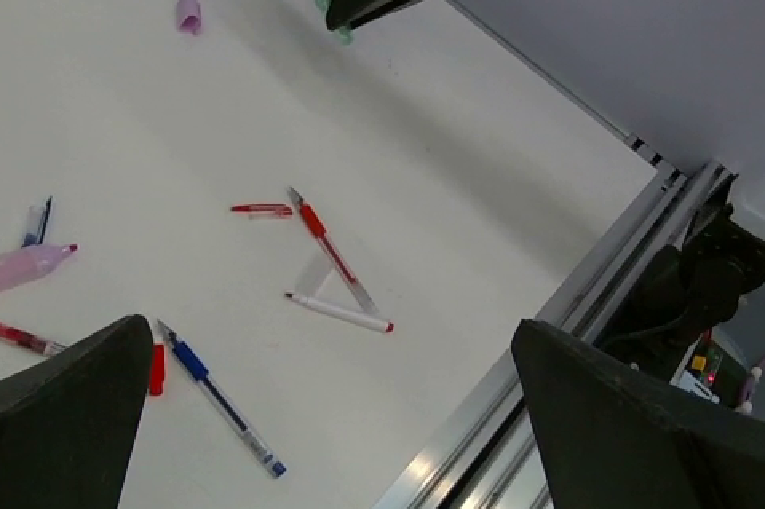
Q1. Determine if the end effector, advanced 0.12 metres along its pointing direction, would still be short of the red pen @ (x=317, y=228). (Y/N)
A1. Y.

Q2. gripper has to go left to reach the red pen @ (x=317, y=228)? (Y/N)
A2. Y.

